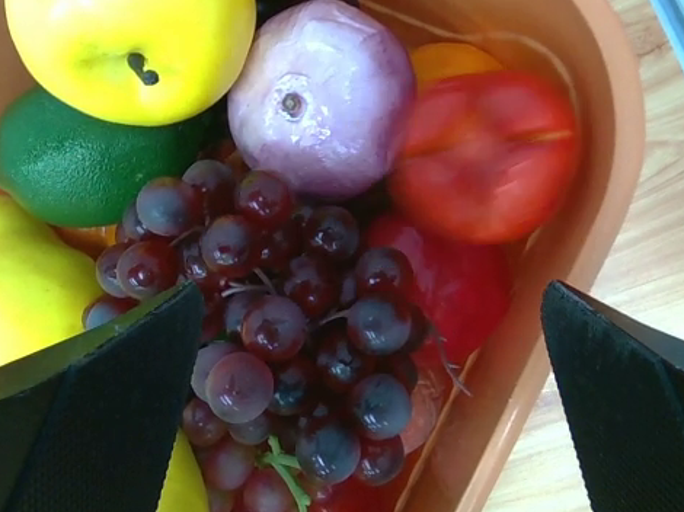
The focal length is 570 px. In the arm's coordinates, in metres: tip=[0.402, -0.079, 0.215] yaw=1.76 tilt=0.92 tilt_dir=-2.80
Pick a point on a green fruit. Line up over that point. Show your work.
Green fruit: at (73, 166)
Going straight down, the gripper lands at: (396, 284)
Gap right in the picture ≈ -0.130 m
Gap up in the picture ≈ 0.044 m
Picture right, in the arm's axes = (cos(yaw), sin(yaw)) = (cos(1.76), sin(1.76)) = (-0.188, 0.982)
Picture up, in the arm's axes = (-sin(yaw), cos(yaw)) = (-0.982, -0.188)
Move = gap right * picture right + gap up * picture up = -0.130 * (-0.188, 0.982) + 0.044 * (-0.982, -0.188) = (-0.019, -0.136) m
Target = tip + move = (0.402, -0.079) + (-0.019, -0.136) = (0.383, -0.215) m
Length of the move = sqrt((-0.019)^2 + (-0.136)^2) = 0.137 m
Already lined up (within 0.02 m)? 0.137 >= 0.02, so no
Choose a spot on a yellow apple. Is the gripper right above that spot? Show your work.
Yellow apple: at (131, 3)
Going straight down, the gripper lands at: (396, 284)
Gap right in the picture ≈ -0.073 m
Gap up in the picture ≈ 0.085 m
Picture right, in the arm's axes = (cos(yaw), sin(yaw)) = (cos(1.76), sin(1.76)) = (-0.188, 0.982)
Picture up, in the arm's axes = (-sin(yaw), cos(yaw)) = (-0.982, -0.188)
Move = gap right * picture right + gap up * picture up = -0.073 * (-0.188, 0.982) + 0.085 * (-0.982, -0.188) = (-0.070, -0.088) m
Target = tip + move = (0.402, -0.079) + (-0.070, -0.088) = (0.332, -0.167) m
Length of the move = sqrt((-0.070)^2 + (-0.088)^2) = 0.112 m
Lined up (within 0.02 m)? 0.112 >= 0.02, so no
